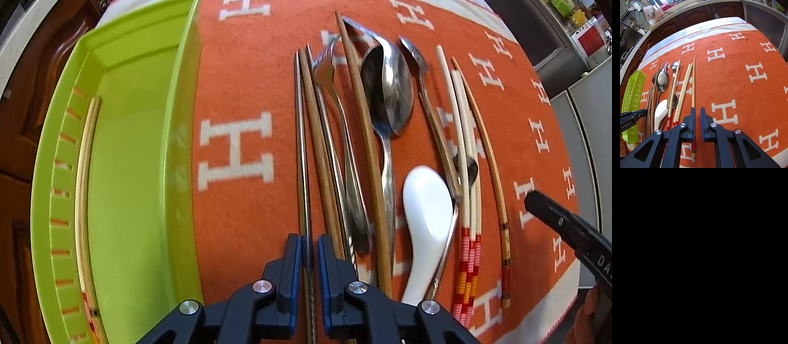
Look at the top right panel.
- Which is closer to the camera if you compare the tray seen at (x=634, y=88) and the orange cloth seen at (x=742, y=77)?
- The orange cloth.
- Say the depth of the wooden chopstick seen at (x=693, y=84).
- 177 mm.
- Roughly how far is the spot at (x=722, y=79) from the tray seen at (x=634, y=88) in the actual scene?
- 293 mm.
- Can you measure the orange cloth seen at (x=742, y=77) to the wooden chopstick seen at (x=693, y=84)?
- 108 mm.
- Estimate the true distance between the spot at (x=732, y=115) and the spot at (x=760, y=106).
- 60 mm.
- How far is the spot at (x=682, y=140) from the spot at (x=748, y=44)?
- 261 mm.
